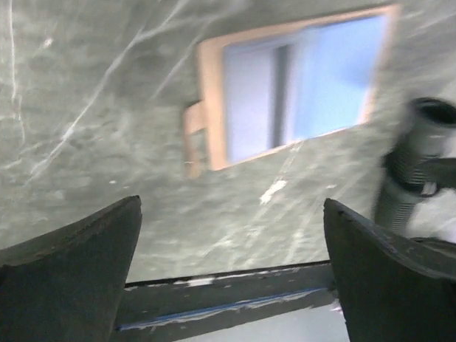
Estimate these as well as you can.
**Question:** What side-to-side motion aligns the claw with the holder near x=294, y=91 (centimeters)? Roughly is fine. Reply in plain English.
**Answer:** The TCP must translate sideways to align with the holder near x=294, y=91, by 4 cm right.

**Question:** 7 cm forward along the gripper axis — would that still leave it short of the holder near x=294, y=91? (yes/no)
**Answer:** yes

